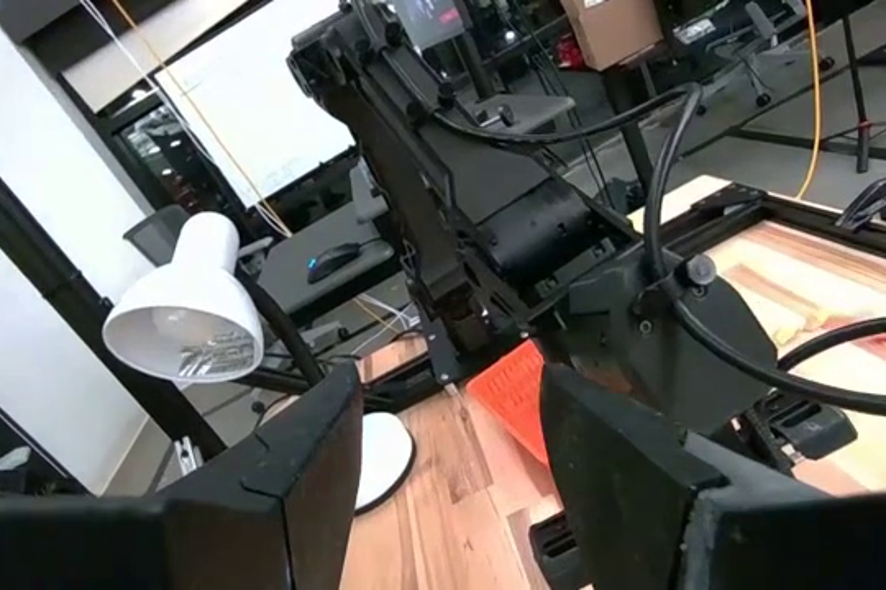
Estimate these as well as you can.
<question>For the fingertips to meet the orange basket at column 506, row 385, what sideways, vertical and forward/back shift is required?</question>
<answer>Head 8.8 centimetres to the right, 22.2 centimetres down and 37.9 centimetres forward.</answer>
